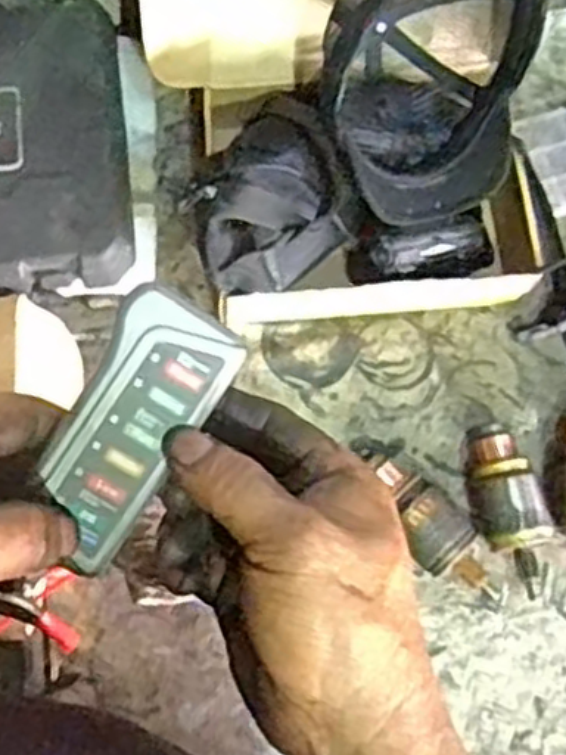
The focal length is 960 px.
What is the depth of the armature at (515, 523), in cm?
77.2
